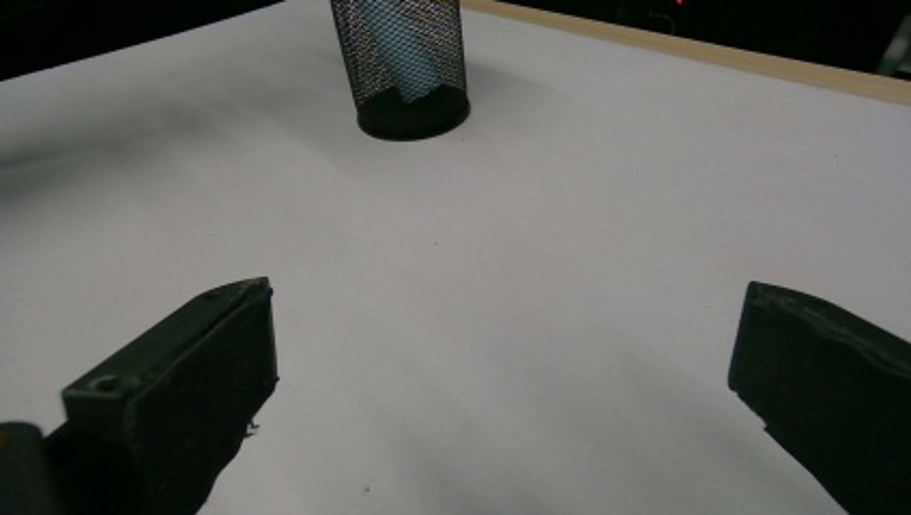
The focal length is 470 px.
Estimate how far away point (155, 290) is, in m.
0.235
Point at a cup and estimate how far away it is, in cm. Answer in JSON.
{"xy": [402, 65], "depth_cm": 28.7}
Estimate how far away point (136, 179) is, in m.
0.318
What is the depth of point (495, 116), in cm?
33.0
